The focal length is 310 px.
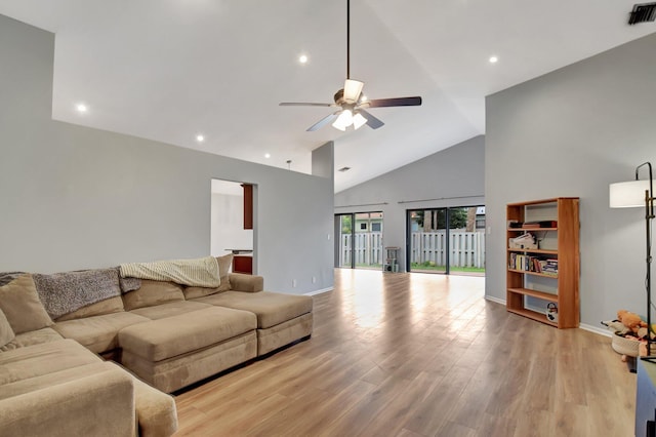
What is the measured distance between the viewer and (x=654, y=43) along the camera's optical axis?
3.44 metres

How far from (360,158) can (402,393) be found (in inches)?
243

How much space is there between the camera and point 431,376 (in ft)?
8.56

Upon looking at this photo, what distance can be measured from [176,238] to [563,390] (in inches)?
164

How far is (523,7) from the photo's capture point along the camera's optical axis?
3340 mm

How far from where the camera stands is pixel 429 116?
646cm

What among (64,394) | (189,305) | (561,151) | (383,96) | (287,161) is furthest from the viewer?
(287,161)

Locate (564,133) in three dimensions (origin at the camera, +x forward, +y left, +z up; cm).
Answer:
(429, -323, 116)

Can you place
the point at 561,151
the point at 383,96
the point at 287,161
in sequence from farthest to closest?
1. the point at 287,161
2. the point at 383,96
3. the point at 561,151

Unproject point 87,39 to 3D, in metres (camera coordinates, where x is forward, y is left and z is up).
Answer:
(2.99, 2.29, 1.70)

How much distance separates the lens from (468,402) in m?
2.22

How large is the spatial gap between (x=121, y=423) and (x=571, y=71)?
19.0 ft

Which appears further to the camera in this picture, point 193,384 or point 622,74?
point 622,74

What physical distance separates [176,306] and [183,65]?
2668 mm

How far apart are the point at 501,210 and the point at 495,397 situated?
370cm

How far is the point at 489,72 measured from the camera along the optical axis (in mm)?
4707

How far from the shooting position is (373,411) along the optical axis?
6.91 feet

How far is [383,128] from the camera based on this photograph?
644cm

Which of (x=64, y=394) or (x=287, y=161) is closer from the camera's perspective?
(x=64, y=394)

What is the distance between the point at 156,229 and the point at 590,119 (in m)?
5.56

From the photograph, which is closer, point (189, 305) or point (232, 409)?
point (232, 409)

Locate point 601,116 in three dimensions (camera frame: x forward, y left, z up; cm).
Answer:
(388, -338, 126)

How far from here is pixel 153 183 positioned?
372 cm
